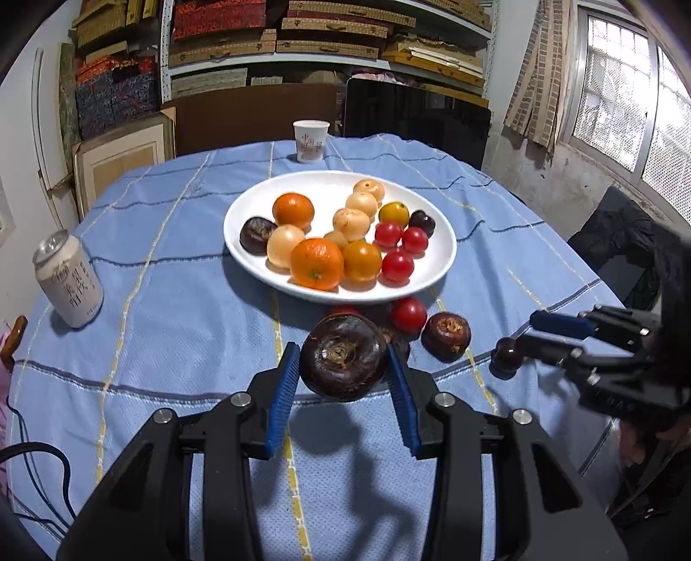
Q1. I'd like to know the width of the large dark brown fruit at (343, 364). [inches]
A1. 1.5 in

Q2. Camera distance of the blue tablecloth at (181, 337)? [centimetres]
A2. 19.3 cm

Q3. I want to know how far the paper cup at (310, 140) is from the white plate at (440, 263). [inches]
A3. 14.5 in

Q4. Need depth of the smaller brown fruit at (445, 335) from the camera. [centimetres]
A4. 19.9 cm

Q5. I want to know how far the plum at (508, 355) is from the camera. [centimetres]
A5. 18.4 cm

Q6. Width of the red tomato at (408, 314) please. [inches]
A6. 1.2 in

